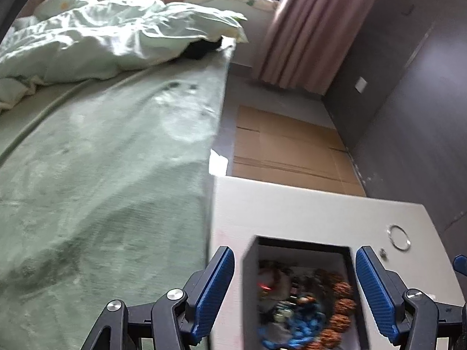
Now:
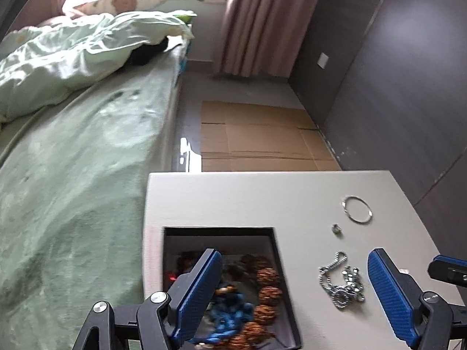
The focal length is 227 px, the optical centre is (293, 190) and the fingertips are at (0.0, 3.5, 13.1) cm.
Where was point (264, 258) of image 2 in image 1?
[338, 273]
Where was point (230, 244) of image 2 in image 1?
[306, 257]
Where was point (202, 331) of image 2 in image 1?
[279, 337]
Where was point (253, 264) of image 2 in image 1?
[329, 277]
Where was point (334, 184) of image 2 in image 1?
[380, 211]
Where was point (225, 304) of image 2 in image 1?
[301, 313]
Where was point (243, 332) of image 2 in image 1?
[320, 338]
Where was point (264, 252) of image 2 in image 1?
[336, 268]
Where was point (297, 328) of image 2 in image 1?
[366, 336]
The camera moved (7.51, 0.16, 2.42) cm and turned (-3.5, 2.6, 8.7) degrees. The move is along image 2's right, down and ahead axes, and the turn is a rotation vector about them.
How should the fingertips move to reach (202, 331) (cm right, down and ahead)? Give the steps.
Match in image 1: (279, 337)
Lens distortion: too large to triangulate
Depth by eye: about 15.3 cm
Right of the camera: about -7.7 cm
Down from the camera: about 11.9 cm
From the fingertips = (right, down, depth) - fingertips = (-7.7, 11.9, 15.3) - (0.0, 3.5, 13.1) = (-7.7, 8.4, 2.2) cm
If I closed now, would that point be between the fingertips? no
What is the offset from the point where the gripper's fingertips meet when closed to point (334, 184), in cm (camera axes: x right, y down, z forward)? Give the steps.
Match in image 1: (380, 211)
Lens distortion: too large to triangulate
Depth by eye: about 37.2 cm
Right of the camera = (x - centre x) * depth / focal length = (334 - 293) * 37.2 / 227 = 6.7 cm
Down from the camera = (y - centre y) * depth / focal length = (184 - 190) * 37.2 / 227 = -1.0 cm
From the fingertips = (right, down, depth) - fingertips = (6.7, -1.0, 37.2) - (0.0, 3.5, 13.1) = (6.7, -4.5, 24.1) cm
If I closed now, would that point be between the fingertips? no
